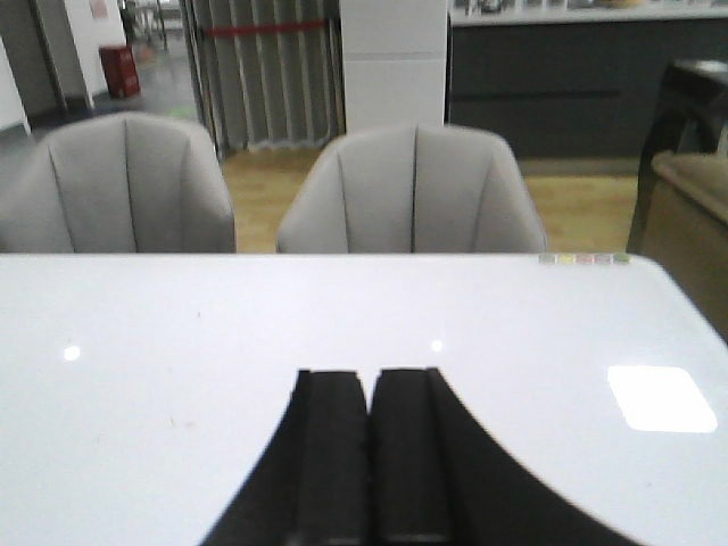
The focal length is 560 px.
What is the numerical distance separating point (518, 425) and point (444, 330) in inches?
6.91

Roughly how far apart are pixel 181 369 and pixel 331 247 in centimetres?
42.8

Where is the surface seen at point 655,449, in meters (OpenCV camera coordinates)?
(0.287, 0.184, 0.548)

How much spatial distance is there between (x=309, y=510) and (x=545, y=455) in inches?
20.77

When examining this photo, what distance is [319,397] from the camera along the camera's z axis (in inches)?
4.05

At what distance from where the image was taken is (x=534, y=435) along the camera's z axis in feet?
1.86

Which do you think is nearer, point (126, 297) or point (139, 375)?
point (139, 375)

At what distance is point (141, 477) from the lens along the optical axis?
0.54 meters

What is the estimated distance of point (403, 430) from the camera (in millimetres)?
95

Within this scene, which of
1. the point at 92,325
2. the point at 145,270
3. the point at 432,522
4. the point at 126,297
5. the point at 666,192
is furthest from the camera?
the point at 666,192

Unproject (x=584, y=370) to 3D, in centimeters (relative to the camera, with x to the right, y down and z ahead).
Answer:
(25.9, 12.8, 65.1)

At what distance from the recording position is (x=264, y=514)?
7.2cm

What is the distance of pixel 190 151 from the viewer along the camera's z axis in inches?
45.18

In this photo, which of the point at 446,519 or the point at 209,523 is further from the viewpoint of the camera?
the point at 209,523

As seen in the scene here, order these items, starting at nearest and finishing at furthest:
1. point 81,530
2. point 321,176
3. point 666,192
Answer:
1. point 81,530
2. point 321,176
3. point 666,192

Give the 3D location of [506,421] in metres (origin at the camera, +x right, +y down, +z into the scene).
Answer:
(0.152, 0.168, 0.585)

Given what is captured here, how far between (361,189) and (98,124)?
586 mm

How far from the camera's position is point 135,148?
1.19 m

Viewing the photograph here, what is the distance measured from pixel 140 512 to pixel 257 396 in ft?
0.55

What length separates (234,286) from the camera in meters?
0.84

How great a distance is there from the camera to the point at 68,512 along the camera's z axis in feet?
1.65

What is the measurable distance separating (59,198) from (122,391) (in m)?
0.69

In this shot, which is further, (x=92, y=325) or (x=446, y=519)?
(x=92, y=325)
